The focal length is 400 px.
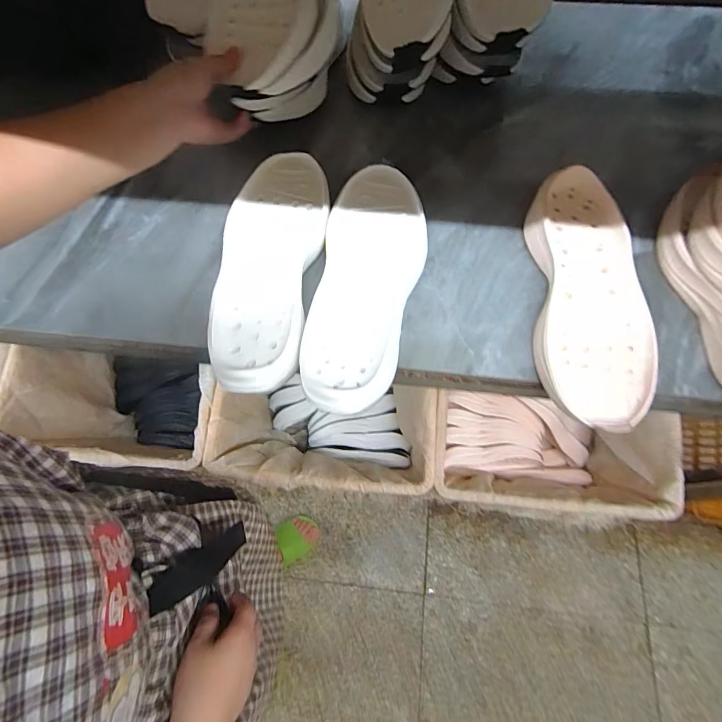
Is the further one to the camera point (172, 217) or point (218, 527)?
point (218, 527)

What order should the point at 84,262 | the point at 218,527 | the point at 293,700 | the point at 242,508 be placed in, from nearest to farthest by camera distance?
1. the point at 84,262
2. the point at 218,527
3. the point at 242,508
4. the point at 293,700

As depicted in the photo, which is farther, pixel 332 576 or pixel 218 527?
pixel 332 576

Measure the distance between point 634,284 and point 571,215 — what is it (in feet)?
0.325

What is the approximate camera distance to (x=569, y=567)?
119.3 centimetres

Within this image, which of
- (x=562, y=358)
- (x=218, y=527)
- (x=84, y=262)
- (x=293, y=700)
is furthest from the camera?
(x=293, y=700)

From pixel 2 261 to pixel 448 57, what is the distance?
0.589m

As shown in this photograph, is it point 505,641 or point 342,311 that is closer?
point 342,311

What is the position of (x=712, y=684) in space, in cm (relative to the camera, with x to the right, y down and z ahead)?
(96.5, 88.8, 109.0)

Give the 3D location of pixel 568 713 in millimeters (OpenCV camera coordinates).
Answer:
(556, 942, 1063)

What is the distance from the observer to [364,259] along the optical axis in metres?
0.425

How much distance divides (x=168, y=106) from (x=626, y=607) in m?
1.560

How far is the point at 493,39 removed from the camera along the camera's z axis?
45.5cm

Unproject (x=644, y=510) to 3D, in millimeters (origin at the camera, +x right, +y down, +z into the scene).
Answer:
(545, 287, 766)

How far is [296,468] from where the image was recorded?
0.827 metres

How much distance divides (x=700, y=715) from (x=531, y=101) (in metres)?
1.554

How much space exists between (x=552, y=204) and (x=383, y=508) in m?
1.029

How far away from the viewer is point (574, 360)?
1.226 feet

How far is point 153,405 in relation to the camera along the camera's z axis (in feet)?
3.696

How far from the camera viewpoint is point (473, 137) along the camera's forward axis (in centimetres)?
53.3

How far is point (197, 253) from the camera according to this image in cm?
45.2

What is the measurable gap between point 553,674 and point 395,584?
1.578ft

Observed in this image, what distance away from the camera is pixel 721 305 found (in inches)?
14.65
